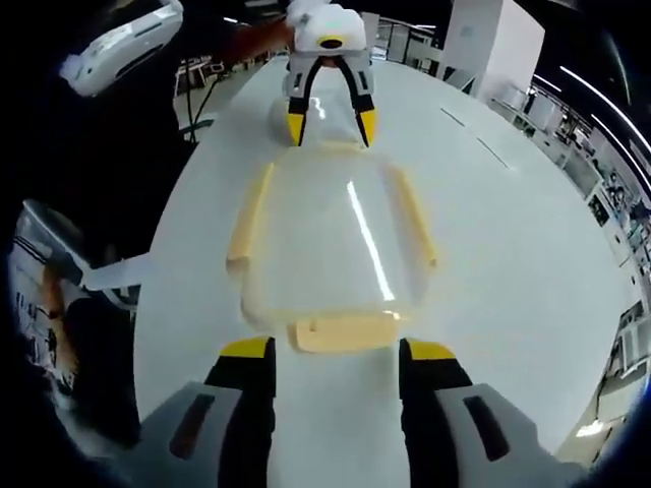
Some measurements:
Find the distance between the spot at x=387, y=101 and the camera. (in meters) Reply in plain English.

About 0.433 meters.

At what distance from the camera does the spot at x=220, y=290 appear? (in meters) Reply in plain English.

Estimated at 0.146 meters.

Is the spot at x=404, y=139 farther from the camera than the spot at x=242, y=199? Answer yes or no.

yes

